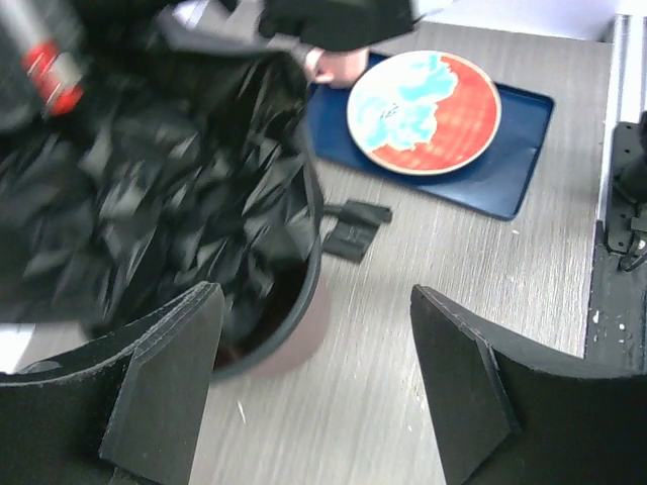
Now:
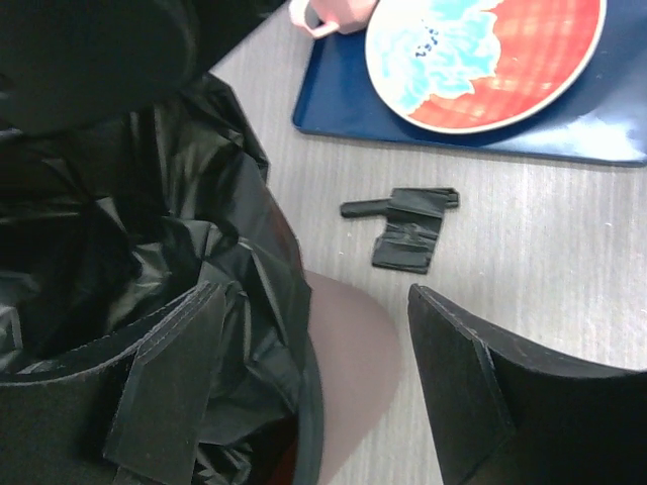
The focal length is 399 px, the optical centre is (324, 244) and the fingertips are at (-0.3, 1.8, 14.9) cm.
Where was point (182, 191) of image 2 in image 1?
[260, 125]
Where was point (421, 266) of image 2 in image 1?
[356, 257]
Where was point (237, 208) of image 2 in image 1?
[295, 142]
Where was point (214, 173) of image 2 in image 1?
[282, 122]
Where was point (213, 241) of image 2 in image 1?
[275, 156]
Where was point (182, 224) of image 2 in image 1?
[256, 144]
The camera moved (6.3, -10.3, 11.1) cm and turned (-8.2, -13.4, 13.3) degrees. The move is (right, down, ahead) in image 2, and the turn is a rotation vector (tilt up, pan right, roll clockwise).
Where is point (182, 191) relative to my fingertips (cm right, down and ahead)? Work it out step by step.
Match in image 1: (260, 125)
Lens distortion: small
Without the rotation = (260, 125) rotated by (8.2, 13.4, -13.3) degrees = (319, 71)
Parallax in x = 319 − 182 = 137 px
Pixels from centre = 319 − 324 = -5 px
Depth = (focal length × move right − pixels from centre × move ahead) ÷ parallax = (399 × 6.3 − (-5) × 11.1) ÷ 137 = (2513.7 − (-55.5)) ÷ 137 = 2569.2 ÷ 137 = 18.8 cm
Right of the camera = (x − centre x) × depth ÷ focal length = (182 − 324) × 18.8 ÷ 399 = -6.7 cm
Down from the camera = (y − centre y) × depth ÷ focal length = (191 − 244) × 18.8 ÷ 399 = -2.5 cm
Offset = (right, down, depth) − fingertips = (-6.7, -2.5, 18.8) − (-0.3, 1.8, 14.9) = (-6.4, -4.3, 3.9) cm
Between the fingers? no
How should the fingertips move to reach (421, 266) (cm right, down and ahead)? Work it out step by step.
Match in image 1: (356, 257)
Lens distortion: small
Without the rotation = (356, 257) rotated by (8.2, 13.4, -13.3) degrees = (449, 180)
Parallax in y = 180 − 266 = -86 px
Pixels from centre = 180 − 244 = -64 px
Depth = (focal length × move down − pixels from centre × move ahead) ÷ parallax = (399 × (-10.3) − (-64) × 11.1) ÷ (-86) = (-4109.7 − (-710.4)) ÷ (-86) = -3399.3 ÷ (-86) = 39.5 cm
Right of the camera = (x − centre x) × depth ÷ focal length = (421 − 324) × 39.5 ÷ 399 = 9.6 cm
Down from the camera = (y − centre y) × depth ÷ focal length = (266 − 244) × 39.5 ÷ 399 = 2.2 cm
Offset = (right, down, depth) − fingertips = (9.6, 2.2, 39.5) − (-0.3, 1.8, 14.9) = (9.9, 0.4, 24.6) cm
Between the fingers? no
